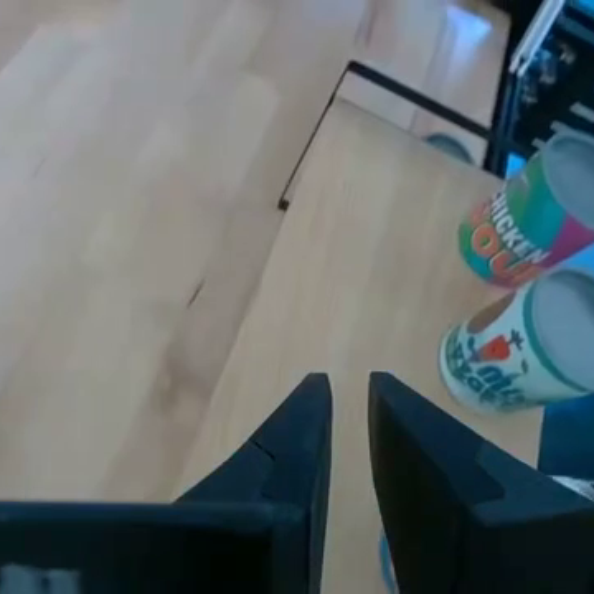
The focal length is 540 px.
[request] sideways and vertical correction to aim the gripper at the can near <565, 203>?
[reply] Right 5.4 inches; up 0.3 inches.
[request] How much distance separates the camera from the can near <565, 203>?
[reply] ~11.3 inches.
